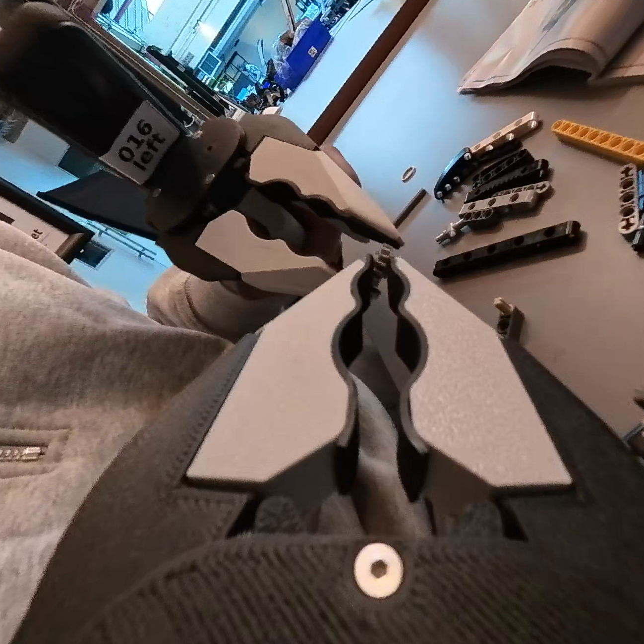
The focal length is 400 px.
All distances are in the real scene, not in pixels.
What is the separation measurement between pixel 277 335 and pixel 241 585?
53 mm

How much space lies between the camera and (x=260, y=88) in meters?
2.571

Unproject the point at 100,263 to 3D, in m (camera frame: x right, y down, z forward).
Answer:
(-2.138, -0.597, 4.332)

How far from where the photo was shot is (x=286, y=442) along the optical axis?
0.073 metres

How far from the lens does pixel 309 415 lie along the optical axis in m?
0.077

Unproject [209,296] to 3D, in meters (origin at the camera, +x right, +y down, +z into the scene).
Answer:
(-0.078, -0.020, 0.305)

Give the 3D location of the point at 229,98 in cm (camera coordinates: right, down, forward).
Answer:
(-40.1, -101.5, 182.4)

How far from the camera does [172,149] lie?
240 mm

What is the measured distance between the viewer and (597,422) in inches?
2.68

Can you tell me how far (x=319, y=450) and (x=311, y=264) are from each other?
0.340 ft

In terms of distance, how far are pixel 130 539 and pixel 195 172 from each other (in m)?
0.198

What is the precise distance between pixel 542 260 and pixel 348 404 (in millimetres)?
145

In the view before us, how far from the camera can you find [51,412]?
20.6cm

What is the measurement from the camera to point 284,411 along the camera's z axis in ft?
0.259

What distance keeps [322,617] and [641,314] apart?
5.53 inches

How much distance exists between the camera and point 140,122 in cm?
21.7

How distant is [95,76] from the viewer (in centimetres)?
18.8
